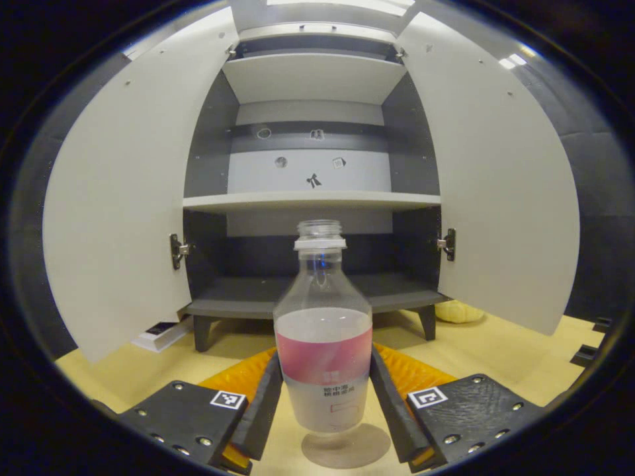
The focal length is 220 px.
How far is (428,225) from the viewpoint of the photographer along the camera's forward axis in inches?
16.06

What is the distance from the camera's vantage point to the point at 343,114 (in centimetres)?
61.1

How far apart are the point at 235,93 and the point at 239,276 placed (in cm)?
66.6

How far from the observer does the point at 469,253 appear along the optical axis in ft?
0.932

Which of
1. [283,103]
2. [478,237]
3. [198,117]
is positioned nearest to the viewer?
[478,237]

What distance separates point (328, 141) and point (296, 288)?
0.622m

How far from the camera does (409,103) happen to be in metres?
0.431

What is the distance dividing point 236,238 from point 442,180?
52.6 centimetres

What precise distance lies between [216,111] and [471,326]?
92.5 cm

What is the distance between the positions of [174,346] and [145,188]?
0.393 metres

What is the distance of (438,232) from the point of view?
14.72 inches

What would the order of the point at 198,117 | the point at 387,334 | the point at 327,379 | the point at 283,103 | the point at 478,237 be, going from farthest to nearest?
the point at 283,103 > the point at 387,334 > the point at 198,117 > the point at 478,237 > the point at 327,379

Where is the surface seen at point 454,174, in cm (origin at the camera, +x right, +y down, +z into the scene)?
(25.3, -13.6, 31.8)

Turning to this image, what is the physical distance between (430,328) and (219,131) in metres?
0.764

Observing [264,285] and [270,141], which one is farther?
[270,141]

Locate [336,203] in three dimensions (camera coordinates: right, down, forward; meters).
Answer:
(0.034, -0.071, 0.380)

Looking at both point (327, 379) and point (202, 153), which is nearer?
point (327, 379)

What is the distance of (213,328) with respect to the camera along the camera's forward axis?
457 mm

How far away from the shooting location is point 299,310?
0.384 feet

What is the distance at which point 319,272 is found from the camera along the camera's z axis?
5.04 inches

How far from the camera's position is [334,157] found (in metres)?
0.618

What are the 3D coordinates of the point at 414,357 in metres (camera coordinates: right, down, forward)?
(0.191, 0.268, 0.325)
